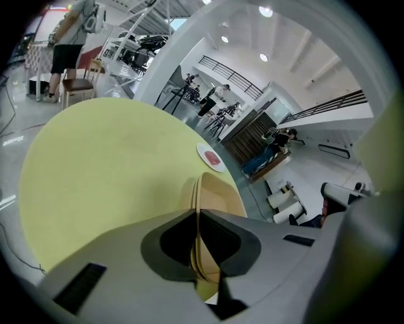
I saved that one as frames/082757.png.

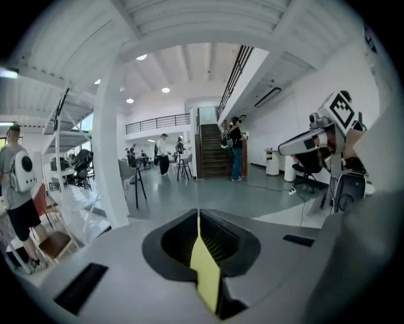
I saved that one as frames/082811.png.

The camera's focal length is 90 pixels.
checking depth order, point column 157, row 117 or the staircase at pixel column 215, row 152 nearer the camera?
staircase at pixel column 215, row 152
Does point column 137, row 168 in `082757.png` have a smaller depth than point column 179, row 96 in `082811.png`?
yes
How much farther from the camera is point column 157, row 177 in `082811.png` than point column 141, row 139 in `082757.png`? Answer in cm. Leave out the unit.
309.0
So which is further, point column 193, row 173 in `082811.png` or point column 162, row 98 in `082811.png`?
point column 162, row 98 in `082811.png`
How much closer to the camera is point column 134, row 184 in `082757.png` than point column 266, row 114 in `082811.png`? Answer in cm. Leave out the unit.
283.2
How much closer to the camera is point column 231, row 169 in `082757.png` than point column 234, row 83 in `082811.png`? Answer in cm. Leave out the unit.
82.1
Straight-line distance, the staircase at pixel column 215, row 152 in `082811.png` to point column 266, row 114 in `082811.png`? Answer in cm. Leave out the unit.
251.2
